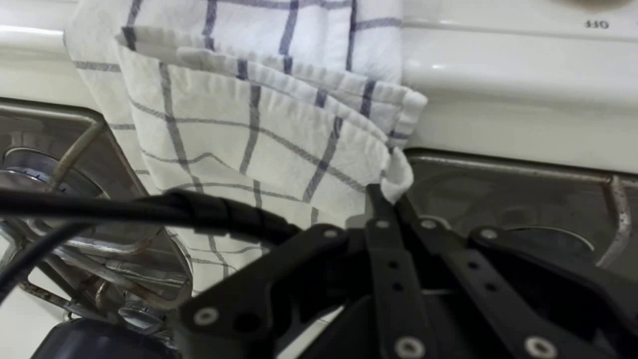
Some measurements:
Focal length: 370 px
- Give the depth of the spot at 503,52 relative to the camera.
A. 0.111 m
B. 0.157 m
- B. 0.157 m
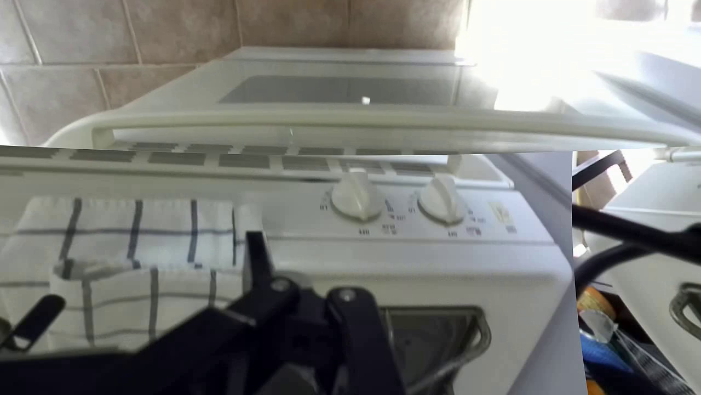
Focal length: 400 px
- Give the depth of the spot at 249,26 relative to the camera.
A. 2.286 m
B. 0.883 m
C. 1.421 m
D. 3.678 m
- B. 0.883 m
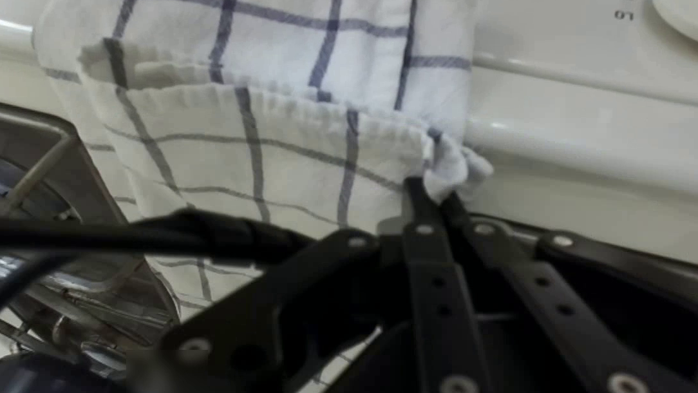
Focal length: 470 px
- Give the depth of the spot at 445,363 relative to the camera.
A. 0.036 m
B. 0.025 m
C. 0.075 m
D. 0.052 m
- C. 0.075 m
